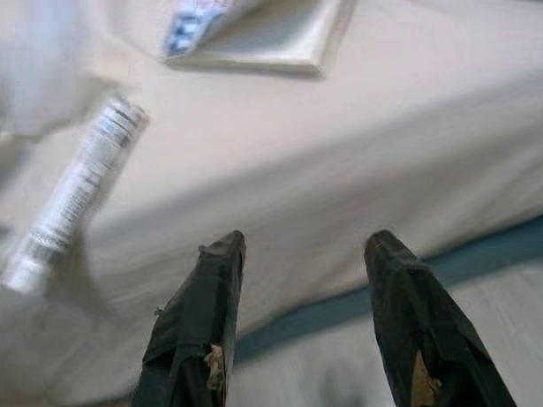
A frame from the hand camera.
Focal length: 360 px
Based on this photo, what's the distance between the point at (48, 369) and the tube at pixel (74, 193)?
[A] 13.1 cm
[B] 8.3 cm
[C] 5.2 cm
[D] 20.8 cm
[D] 20.8 cm
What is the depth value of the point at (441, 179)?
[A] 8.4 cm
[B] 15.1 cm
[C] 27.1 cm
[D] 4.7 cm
[C] 27.1 cm
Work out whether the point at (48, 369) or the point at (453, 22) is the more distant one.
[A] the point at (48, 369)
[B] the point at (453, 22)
[A] the point at (48, 369)
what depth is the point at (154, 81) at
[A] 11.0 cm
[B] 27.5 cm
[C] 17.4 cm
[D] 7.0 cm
[B] 27.5 cm
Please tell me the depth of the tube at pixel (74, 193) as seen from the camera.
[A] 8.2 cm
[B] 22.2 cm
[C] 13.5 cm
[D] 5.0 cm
[B] 22.2 cm
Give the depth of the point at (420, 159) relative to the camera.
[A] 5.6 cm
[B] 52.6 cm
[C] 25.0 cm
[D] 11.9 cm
[C] 25.0 cm
